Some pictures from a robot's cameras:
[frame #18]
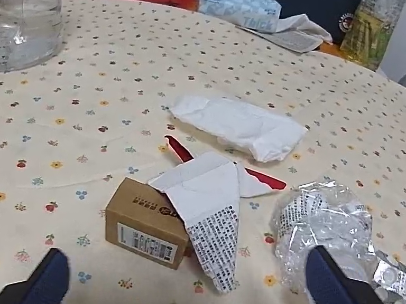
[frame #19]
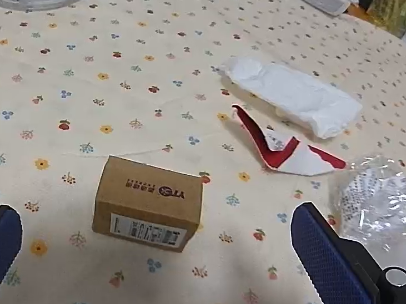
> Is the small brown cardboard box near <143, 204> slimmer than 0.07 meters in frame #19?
Yes.
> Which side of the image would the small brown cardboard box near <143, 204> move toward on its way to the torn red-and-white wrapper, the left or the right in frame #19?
Right.
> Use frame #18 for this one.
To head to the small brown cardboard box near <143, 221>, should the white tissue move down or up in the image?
Down.
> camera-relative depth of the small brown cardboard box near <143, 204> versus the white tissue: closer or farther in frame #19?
Closer.
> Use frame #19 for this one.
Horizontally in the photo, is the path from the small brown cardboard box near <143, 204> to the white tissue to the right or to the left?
Right.
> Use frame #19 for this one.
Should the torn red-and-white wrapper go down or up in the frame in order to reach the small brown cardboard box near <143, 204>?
Down.
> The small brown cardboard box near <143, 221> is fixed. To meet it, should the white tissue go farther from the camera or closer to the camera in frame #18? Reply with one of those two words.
Closer.
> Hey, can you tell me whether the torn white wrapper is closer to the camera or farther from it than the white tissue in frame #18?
Closer.
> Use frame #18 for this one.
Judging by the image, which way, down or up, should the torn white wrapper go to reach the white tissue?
Up.
